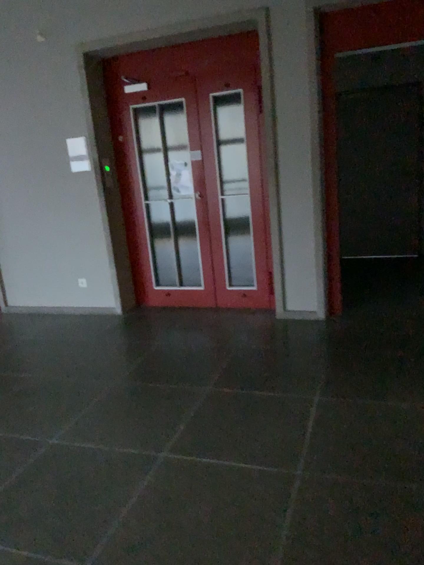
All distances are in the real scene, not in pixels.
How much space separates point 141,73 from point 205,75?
2.02 feet

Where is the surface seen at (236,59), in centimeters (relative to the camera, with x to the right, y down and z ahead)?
(21, -181, 394)

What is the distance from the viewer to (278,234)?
3979 mm

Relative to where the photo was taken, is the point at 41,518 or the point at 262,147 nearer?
the point at 41,518

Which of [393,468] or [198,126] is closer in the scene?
[393,468]

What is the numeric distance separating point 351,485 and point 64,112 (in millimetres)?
3895

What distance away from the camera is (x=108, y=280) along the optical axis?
183 inches

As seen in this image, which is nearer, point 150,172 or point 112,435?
point 112,435

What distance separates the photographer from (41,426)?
2730 mm

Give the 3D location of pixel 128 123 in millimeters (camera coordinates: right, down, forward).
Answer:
(-783, -1443, 4445)

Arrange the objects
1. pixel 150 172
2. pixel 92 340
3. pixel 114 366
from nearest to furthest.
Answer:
pixel 114 366 < pixel 92 340 < pixel 150 172

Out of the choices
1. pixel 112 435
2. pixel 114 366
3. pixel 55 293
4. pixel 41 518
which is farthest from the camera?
pixel 55 293

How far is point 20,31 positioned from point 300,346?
12.3ft

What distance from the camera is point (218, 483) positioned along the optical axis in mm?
2096

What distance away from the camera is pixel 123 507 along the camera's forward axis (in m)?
2.00

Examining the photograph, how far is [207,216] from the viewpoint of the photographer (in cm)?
436

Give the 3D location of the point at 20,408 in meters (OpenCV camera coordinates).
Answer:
(-1.20, 0.83, 2.96)

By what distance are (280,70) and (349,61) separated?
2.04 feet

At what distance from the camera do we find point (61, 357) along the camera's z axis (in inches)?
146

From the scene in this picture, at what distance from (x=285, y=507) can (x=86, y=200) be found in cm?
343

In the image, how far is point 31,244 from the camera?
16.0 ft

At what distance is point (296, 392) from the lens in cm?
283

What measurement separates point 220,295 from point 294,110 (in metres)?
1.79
